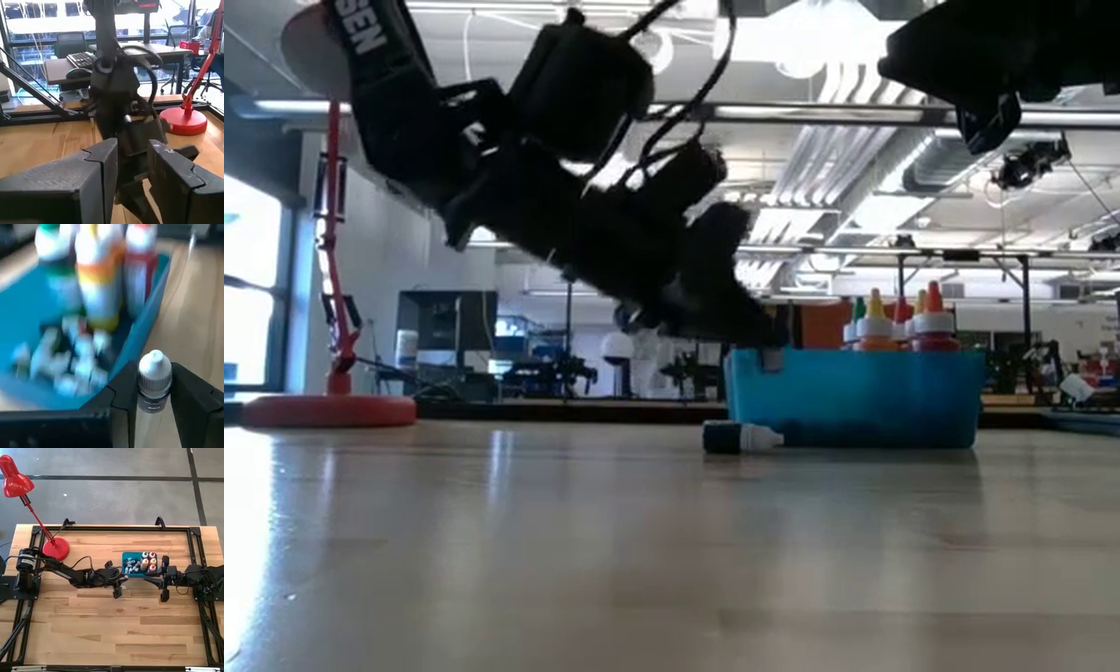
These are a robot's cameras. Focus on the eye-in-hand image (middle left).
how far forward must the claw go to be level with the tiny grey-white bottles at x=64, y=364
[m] 0.063 m
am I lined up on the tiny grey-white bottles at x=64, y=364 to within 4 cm No
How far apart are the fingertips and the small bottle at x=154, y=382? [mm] 23 mm
